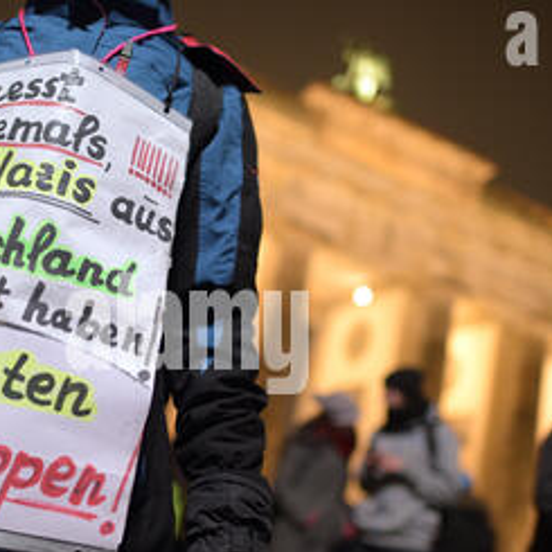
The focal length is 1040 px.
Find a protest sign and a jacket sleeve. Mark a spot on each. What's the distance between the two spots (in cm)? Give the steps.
Protest sign: pixel (3, 314), depth ≈ 126.2 cm
Jacket sleeve: pixel (233, 357), depth ≈ 137.4 cm
Difference across the image ≈ 29.0 cm
Depth difference = 137.4 - 126.2 = 11.2 cm
Straight-line distance = √(difference across the image² + depth difference²) = √(29.0² + 11.2²) = 31.1 cm
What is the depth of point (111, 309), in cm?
131.2
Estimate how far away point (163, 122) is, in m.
1.428
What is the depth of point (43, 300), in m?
1.274
